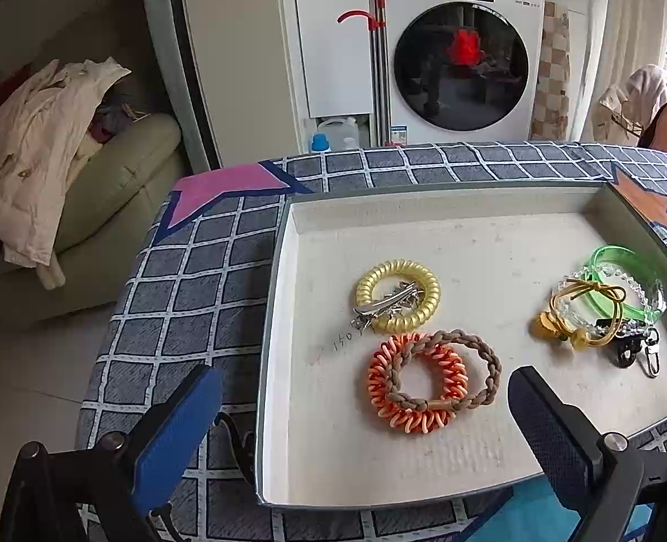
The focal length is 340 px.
Relative to the camera, the washing machine located at (462, 71) is deeper than the shallow white tray located at (277, 277) by 78 centimeters.
Measured from the camera, point (615, 242) is 22 centimeters away.
In camera coordinates, the sofa located at (126, 177) has a depth of 65 centimeters.
The distance from the camera to point (514, 391) is 10 centimeters.
Comparing point (249, 371) and point (269, 477), the more distant object is point (249, 371).
